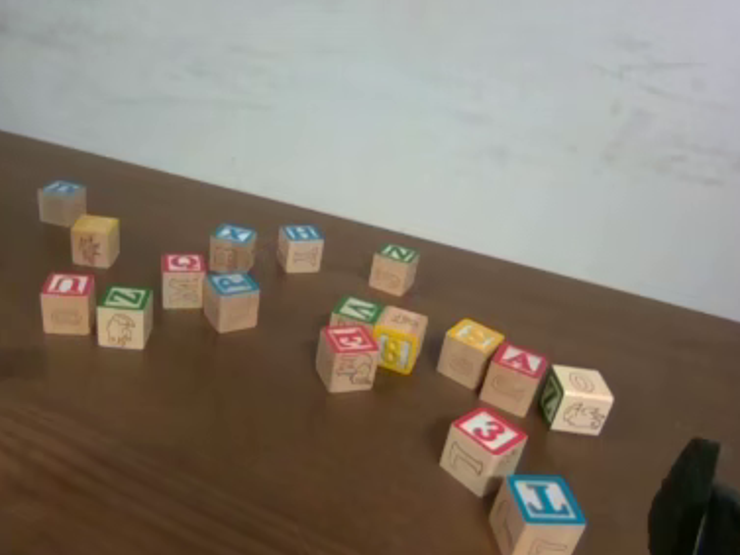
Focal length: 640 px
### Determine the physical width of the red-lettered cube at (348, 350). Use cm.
3.9 centimetres

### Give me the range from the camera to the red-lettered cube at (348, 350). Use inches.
15.4 inches

